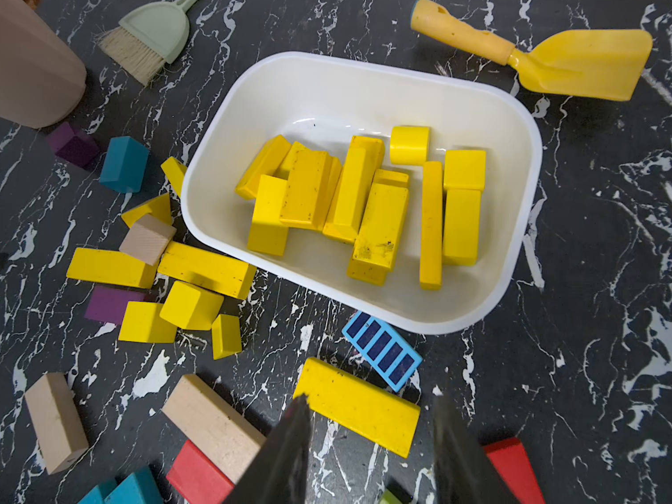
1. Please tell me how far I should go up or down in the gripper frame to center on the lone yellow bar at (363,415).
Go 10.8 centimeters down.
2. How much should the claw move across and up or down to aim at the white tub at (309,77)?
Jog 5.6 centimeters to the left and 9.1 centimeters up.
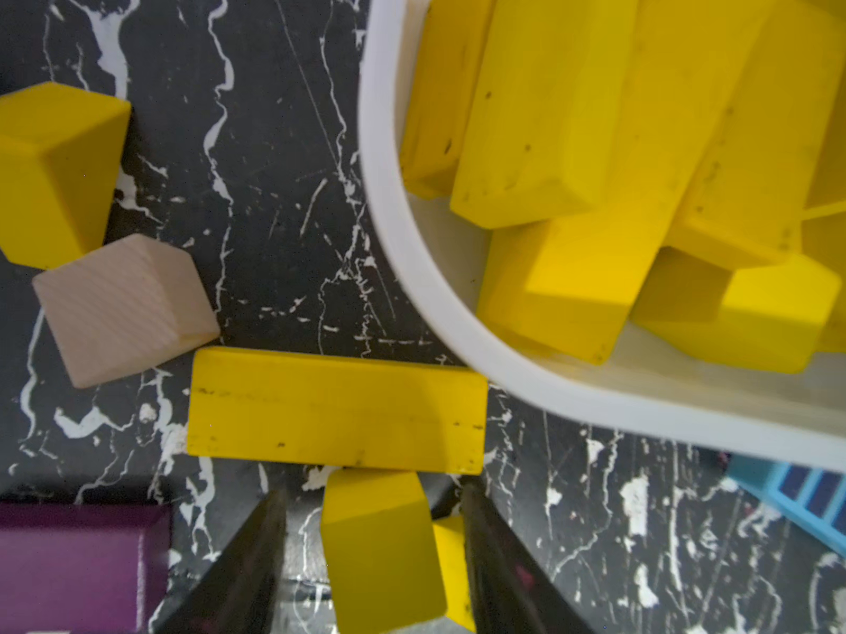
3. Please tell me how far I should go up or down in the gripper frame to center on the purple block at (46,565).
Go 1.9 centimeters down.
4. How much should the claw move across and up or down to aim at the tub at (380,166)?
Jog 0.1 centimeters to the right and 8.1 centimeters up.
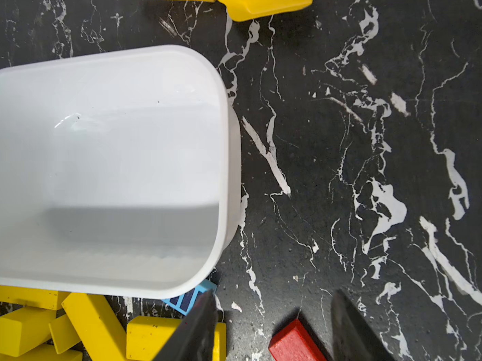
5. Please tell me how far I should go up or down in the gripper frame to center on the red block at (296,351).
Go 11.0 centimeters down.
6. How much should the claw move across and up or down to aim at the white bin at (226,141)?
Jog 3.3 centimeters to the left and 3.7 centimeters up.
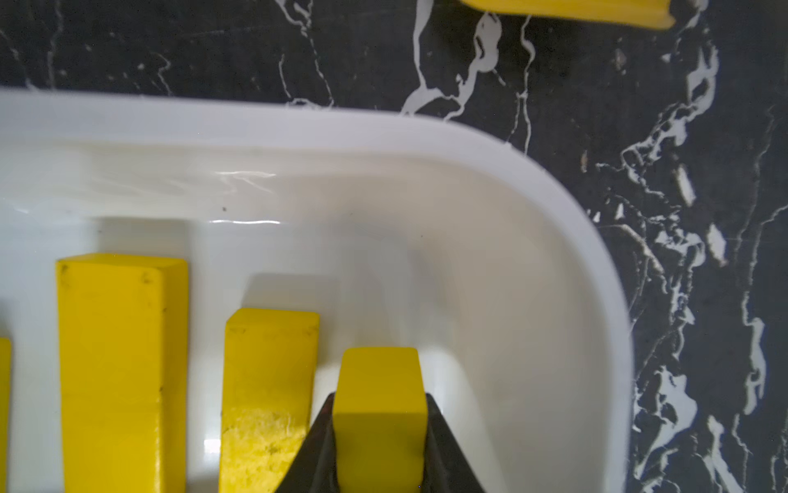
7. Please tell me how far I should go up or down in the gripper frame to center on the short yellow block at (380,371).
Go 1.8 centimeters up.
